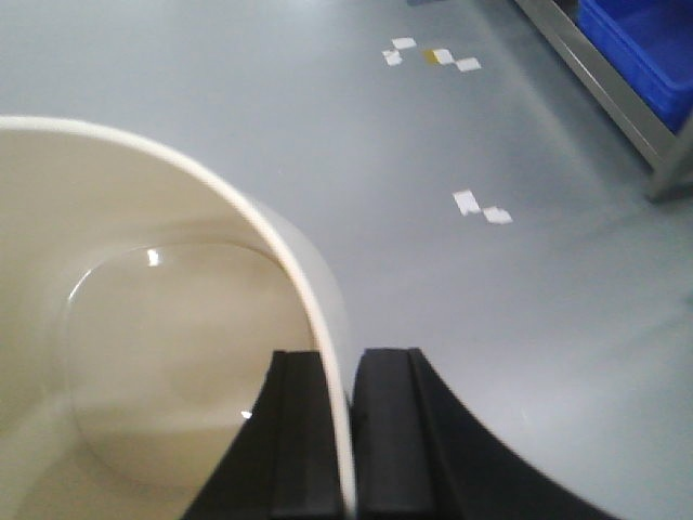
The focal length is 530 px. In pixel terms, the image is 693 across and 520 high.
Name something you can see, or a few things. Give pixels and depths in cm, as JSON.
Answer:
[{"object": "white bin", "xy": [142, 359], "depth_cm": 19.0}, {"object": "grey floor", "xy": [272, 108], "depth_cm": 159.5}]

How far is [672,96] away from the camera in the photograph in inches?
47.41

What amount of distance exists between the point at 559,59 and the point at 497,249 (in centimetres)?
76.2

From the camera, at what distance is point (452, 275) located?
48.02 inches

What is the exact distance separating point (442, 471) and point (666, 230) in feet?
4.55

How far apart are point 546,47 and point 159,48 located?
1.26 meters

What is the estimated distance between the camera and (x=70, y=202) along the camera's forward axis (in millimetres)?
148

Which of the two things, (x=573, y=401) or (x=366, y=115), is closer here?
(x=573, y=401)

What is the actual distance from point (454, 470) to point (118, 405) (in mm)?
153

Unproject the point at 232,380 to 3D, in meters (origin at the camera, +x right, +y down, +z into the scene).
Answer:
(-0.040, 0.048, 0.188)

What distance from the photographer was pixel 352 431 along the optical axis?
9.3 cm

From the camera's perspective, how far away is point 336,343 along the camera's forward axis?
10.0 centimetres

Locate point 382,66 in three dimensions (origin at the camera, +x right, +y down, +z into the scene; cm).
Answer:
(11.6, -55.1, 168.4)

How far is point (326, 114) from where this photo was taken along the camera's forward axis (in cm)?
156.9

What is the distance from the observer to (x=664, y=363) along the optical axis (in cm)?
107.2

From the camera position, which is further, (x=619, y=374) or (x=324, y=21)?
(x=324, y=21)

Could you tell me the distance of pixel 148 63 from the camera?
1767mm

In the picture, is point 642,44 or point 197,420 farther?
point 642,44
